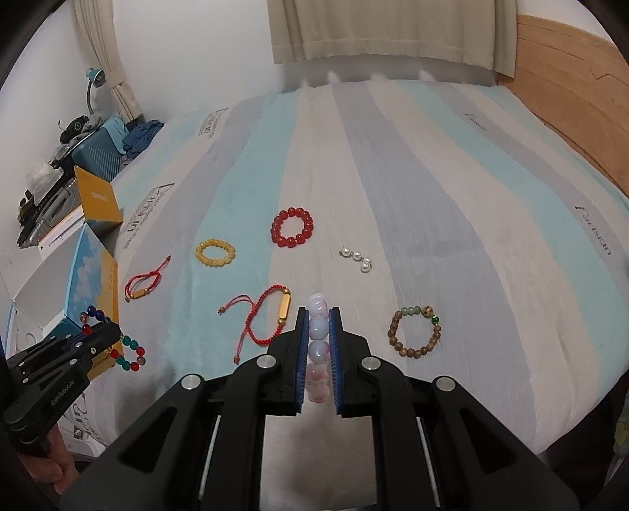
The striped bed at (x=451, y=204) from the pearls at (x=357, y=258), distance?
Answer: About 20.0 cm.
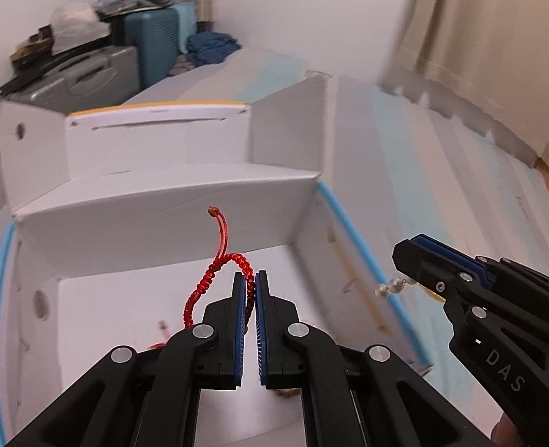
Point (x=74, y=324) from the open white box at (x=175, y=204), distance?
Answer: About 19.3 cm.
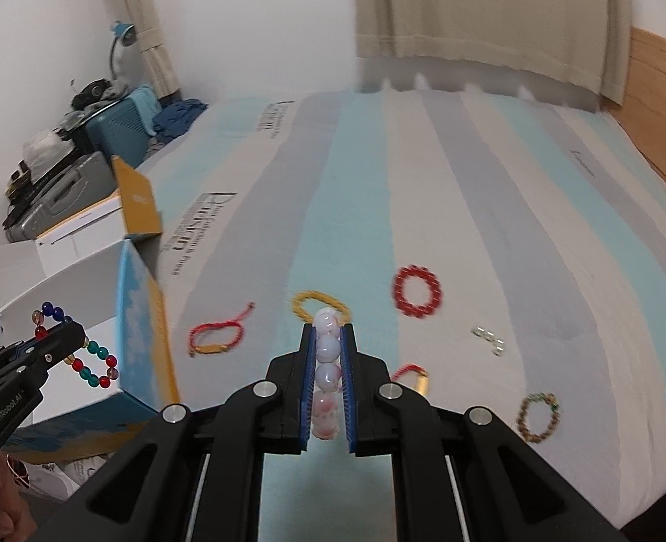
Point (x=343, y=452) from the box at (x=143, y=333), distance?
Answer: About 25.5 cm.
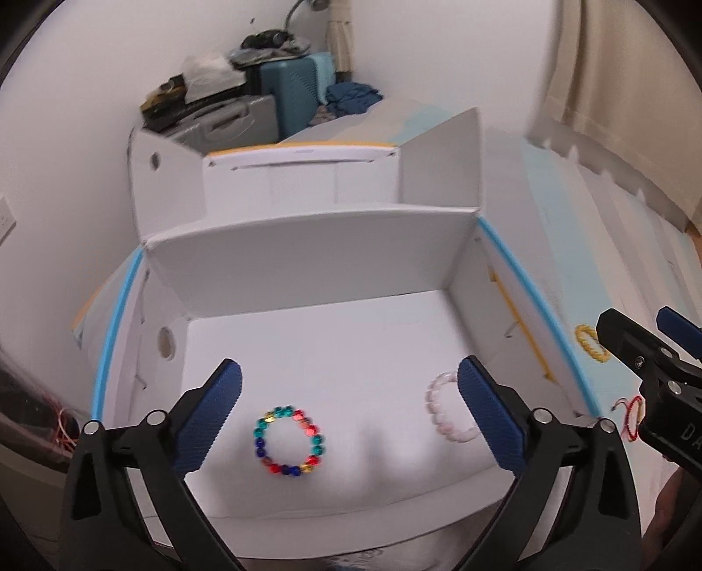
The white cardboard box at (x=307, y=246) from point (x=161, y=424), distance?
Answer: About 20.6 cm.
